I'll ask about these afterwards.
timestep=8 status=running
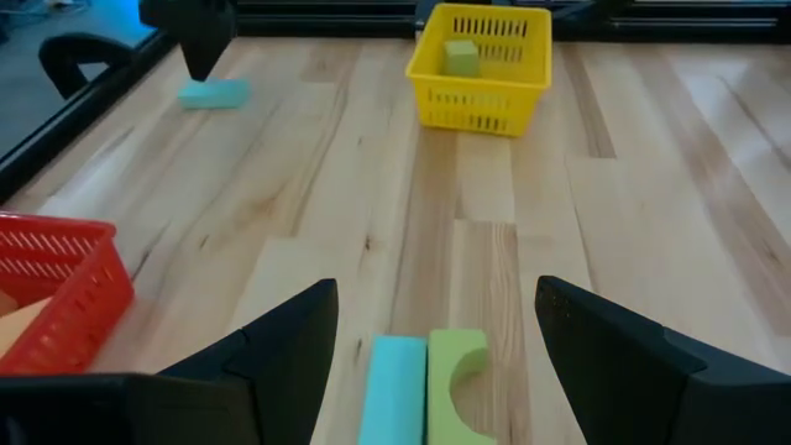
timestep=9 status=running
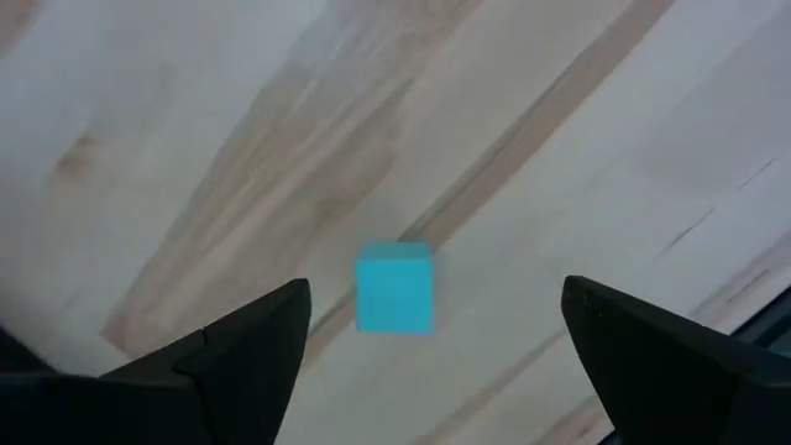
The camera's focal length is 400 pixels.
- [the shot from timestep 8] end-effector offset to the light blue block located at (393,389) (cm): 1.3 left / 8.7 down / 6.1 forward
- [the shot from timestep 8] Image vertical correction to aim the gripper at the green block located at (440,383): down
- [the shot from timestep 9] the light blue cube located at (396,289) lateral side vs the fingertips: left
